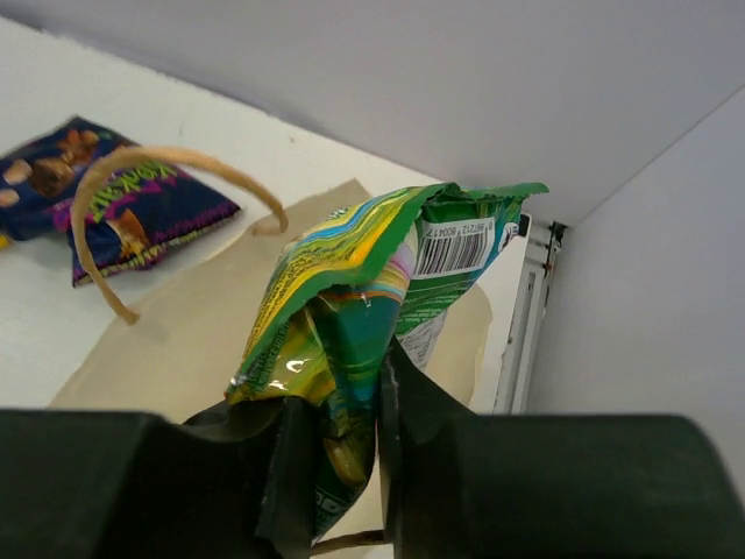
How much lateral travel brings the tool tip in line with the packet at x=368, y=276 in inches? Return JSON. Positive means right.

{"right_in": 0.2}

